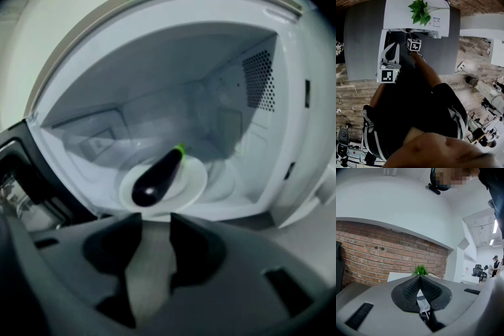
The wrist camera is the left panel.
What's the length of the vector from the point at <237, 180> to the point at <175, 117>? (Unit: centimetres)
My estimate is 25 cm.
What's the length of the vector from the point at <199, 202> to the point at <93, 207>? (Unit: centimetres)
My estimate is 20 cm.
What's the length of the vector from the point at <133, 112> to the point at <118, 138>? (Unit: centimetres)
My estimate is 10 cm.
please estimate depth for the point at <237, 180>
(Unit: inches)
Its depth is about 6 in.
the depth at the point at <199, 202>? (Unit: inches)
Approximately 5 in.
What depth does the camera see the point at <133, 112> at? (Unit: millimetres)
Its depth is about 285 mm.
